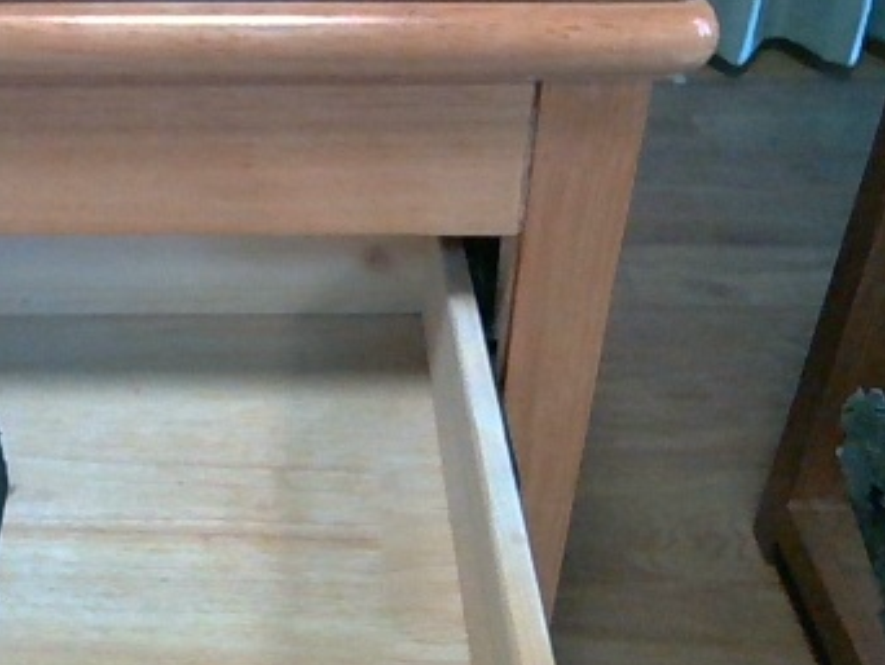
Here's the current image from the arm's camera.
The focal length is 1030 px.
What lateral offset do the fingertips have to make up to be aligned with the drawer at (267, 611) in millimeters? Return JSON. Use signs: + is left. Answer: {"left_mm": 29}
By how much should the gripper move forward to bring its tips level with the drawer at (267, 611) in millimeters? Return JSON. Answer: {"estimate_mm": 168}
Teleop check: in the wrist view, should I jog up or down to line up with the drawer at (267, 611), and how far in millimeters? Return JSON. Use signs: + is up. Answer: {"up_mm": -235}
